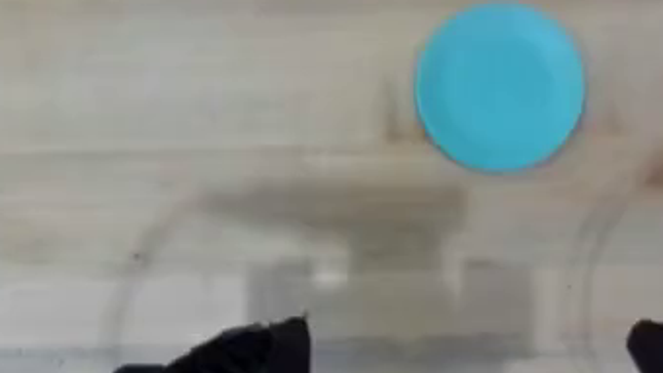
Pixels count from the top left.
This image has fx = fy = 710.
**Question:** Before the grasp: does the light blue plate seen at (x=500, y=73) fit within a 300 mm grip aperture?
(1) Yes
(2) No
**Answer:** (1) Yes

